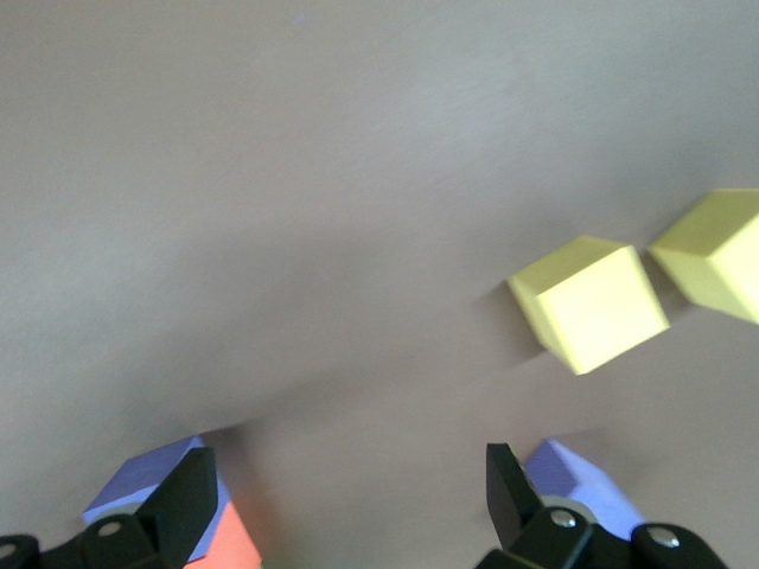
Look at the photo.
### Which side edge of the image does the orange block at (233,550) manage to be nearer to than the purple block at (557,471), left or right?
left

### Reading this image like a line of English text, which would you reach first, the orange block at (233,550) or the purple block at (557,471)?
the orange block

